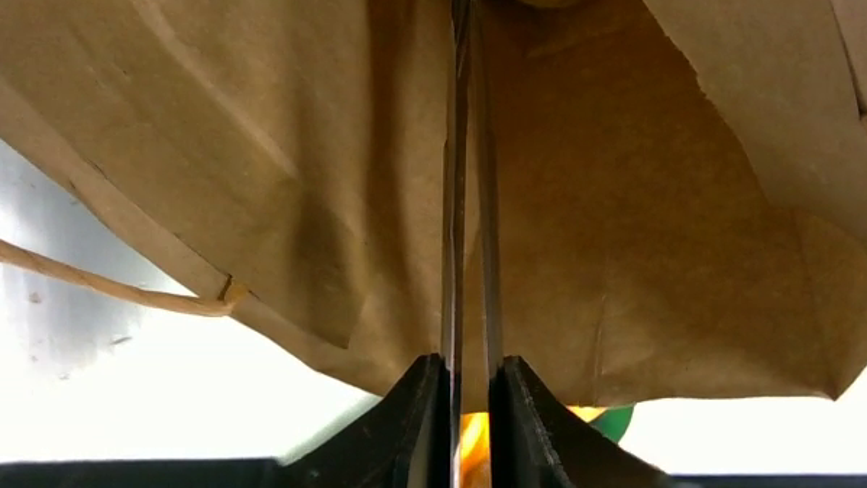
- distance from fingertips to the paper bag near (226, 80) (centimeters): 10.0
